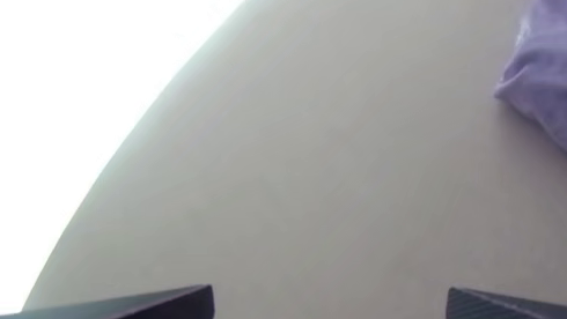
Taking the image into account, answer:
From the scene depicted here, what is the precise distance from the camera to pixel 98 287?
1.197 ft

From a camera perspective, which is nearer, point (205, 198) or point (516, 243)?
point (516, 243)

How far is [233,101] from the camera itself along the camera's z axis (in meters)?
0.383

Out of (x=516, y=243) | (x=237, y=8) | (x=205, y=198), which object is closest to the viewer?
(x=516, y=243)

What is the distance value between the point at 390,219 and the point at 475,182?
0.227 ft

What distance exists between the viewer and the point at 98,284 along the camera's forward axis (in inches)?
14.39

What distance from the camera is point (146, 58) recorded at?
491mm

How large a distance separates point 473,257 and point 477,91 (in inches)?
5.29

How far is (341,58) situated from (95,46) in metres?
0.343

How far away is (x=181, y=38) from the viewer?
0.462m

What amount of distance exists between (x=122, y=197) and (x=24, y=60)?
240mm

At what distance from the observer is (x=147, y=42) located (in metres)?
0.507

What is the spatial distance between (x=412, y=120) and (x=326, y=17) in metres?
0.147

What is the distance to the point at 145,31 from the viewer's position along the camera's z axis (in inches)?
20.26

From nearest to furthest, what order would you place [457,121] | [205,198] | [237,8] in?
[457,121]
[205,198]
[237,8]

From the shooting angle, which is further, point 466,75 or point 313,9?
point 313,9

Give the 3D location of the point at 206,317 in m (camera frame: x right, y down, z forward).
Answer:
(-0.022, 0.043, 0.103)

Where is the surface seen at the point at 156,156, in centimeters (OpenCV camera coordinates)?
(-13.0, -0.5, 39.5)

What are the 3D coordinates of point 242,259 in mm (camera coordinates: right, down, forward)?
(-34, 80, 315)

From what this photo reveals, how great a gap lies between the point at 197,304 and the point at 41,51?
489mm

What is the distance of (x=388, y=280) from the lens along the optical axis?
266 mm

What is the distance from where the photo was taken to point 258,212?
0.326 metres
